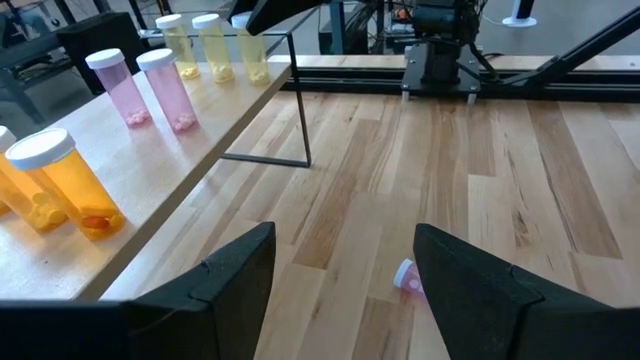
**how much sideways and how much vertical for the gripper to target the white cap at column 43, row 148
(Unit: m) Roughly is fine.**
Left by 0.14 metres, then up by 0.02 metres

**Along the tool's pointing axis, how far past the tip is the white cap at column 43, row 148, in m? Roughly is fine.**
Roughly 0.05 metres

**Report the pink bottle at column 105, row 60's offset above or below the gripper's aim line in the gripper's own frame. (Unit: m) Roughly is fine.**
Up by 0.06 metres

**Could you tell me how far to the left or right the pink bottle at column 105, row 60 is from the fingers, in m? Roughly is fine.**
Left by 0.18 metres

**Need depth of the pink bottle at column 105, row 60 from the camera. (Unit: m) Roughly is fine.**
Roughly 0.25 metres

